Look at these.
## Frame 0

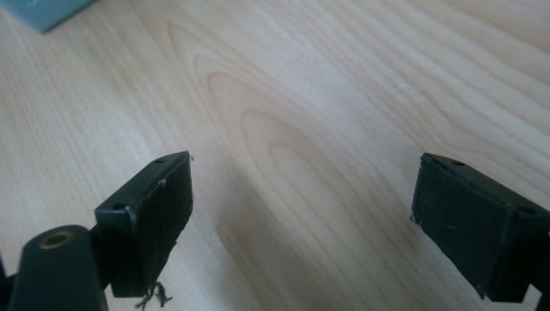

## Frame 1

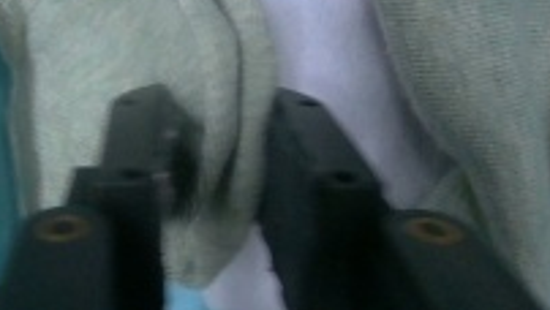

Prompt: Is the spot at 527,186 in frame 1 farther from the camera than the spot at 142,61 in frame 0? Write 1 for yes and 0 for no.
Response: 0

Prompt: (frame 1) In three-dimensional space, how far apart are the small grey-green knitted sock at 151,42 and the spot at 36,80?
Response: 31 mm

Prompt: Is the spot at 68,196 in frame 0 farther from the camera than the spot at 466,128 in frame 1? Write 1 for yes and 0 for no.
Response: 1

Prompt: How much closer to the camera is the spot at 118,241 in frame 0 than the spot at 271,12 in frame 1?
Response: 52 mm

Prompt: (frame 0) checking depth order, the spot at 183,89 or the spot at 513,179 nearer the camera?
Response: The spot at 513,179

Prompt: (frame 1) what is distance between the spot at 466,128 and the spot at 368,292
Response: 34 mm

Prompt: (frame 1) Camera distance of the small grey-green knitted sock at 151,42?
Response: 96 mm

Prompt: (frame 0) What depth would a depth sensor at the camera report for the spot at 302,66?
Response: 138 mm

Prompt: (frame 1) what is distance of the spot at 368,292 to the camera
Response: 80 mm

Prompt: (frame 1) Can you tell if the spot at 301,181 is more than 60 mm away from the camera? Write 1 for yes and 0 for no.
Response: 1

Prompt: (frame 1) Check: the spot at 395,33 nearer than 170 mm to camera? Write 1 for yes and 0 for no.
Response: 1

